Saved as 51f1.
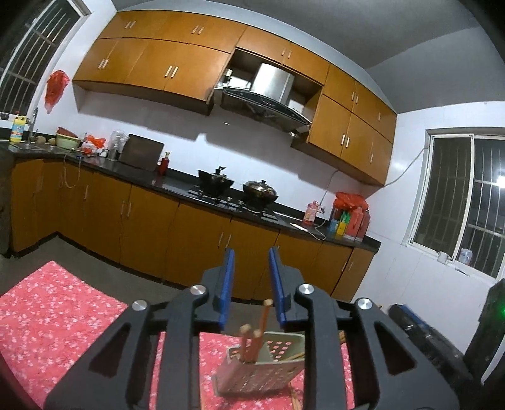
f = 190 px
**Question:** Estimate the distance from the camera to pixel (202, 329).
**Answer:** 7 centimeters

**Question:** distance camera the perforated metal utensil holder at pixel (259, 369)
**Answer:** 20 centimeters

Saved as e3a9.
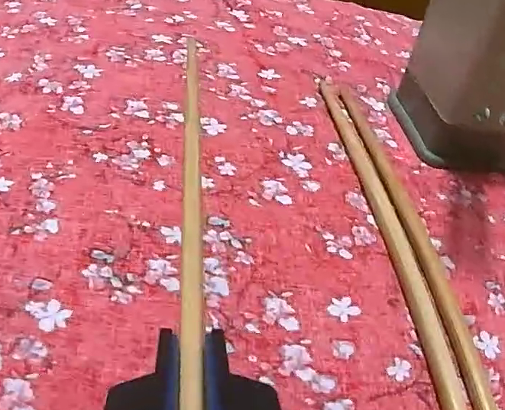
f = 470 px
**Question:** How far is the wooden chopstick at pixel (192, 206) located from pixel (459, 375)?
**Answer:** 11 centimeters

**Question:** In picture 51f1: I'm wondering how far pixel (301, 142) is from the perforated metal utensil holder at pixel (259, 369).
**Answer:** 179 centimeters

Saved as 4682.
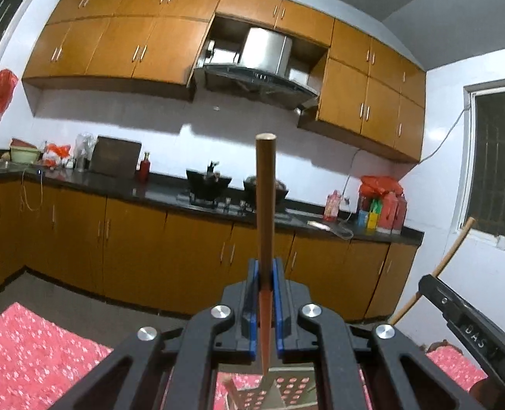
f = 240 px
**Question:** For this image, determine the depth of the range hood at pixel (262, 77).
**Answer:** 138 centimeters

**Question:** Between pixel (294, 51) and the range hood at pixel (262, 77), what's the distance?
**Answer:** 62 centimeters

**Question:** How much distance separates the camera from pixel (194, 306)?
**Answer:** 139 centimeters

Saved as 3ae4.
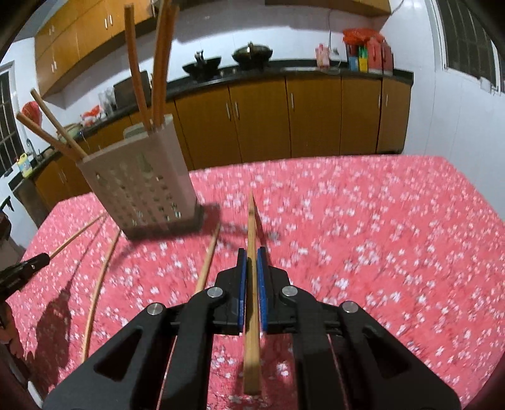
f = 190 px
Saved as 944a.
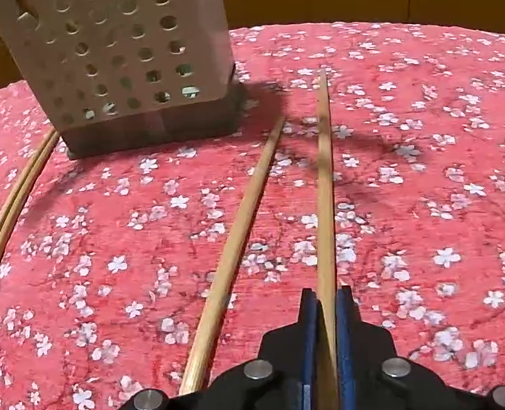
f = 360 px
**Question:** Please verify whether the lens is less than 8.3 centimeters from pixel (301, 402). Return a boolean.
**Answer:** true

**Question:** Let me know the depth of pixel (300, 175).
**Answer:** 18 centimeters

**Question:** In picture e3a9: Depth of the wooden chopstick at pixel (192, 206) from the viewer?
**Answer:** 16 centimeters

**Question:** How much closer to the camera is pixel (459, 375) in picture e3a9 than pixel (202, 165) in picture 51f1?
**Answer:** 166 centimeters

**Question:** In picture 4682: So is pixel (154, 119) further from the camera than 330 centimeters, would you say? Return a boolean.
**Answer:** false

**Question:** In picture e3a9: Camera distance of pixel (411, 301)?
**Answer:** 15 centimeters

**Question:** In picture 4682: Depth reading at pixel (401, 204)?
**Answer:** 179 centimeters

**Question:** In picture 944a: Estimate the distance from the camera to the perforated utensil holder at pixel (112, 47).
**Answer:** 17 centimeters

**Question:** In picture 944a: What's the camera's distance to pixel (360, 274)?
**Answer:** 13 centimeters

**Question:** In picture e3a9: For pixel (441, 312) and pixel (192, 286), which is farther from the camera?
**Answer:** pixel (441, 312)

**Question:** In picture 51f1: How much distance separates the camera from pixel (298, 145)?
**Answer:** 179 centimeters

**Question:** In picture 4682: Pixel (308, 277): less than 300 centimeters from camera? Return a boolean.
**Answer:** true

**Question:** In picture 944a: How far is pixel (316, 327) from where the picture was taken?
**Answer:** 9 centimeters

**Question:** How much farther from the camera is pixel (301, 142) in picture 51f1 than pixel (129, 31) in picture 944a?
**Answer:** 156 centimeters

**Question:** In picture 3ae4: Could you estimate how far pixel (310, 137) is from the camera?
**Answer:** 135 centimeters

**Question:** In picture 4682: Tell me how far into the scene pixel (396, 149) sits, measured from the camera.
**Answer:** 170 centimeters

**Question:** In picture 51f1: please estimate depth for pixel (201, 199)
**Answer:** 134 centimeters

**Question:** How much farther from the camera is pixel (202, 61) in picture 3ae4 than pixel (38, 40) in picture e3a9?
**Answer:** 85 centimeters

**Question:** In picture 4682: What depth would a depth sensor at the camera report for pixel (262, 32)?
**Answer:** 143 centimeters

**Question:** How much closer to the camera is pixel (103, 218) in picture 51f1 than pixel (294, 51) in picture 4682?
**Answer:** 52 centimeters

